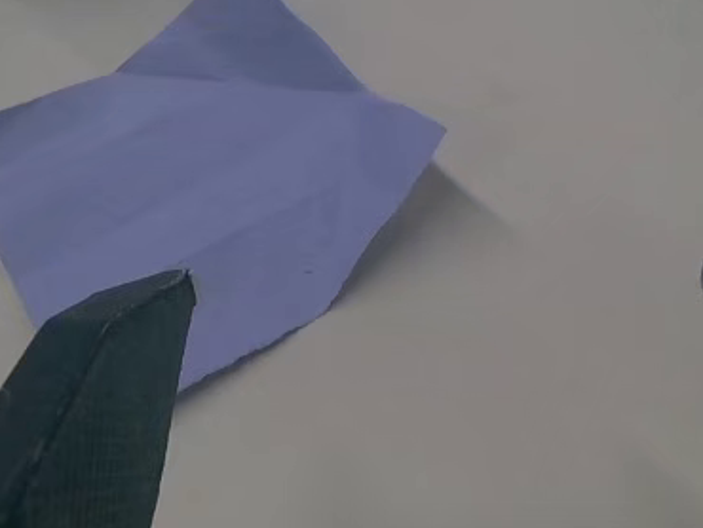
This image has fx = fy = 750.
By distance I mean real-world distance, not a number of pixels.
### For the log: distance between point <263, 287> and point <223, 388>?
Looks like 0.028 m.

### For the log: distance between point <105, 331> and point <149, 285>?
Looks like 0.023 m.

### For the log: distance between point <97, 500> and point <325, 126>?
Looks like 0.172 m.

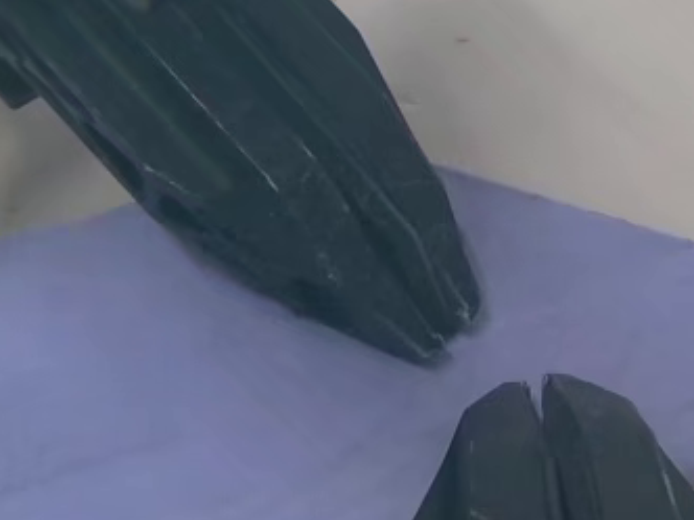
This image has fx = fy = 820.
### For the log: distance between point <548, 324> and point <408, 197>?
Looks like 0.025 m.

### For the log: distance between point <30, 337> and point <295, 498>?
Looks like 0.050 m.

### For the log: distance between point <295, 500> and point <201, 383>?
Looks like 0.024 m.

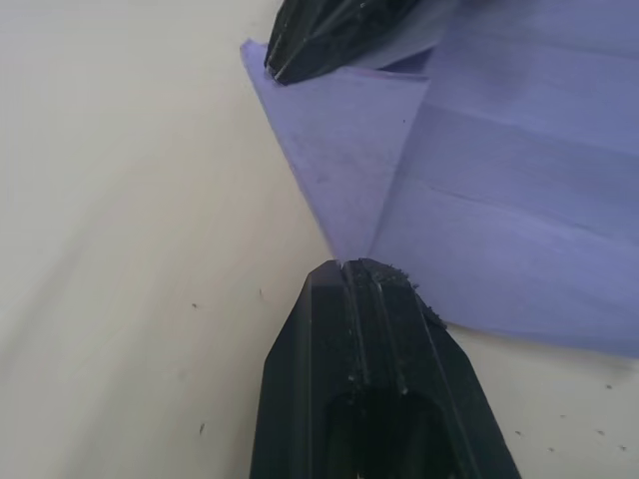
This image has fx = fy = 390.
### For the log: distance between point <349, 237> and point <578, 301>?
Looks like 0.054 m.

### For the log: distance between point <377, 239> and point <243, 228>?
Looks like 0.038 m.

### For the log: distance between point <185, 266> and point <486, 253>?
Looks like 0.076 m.

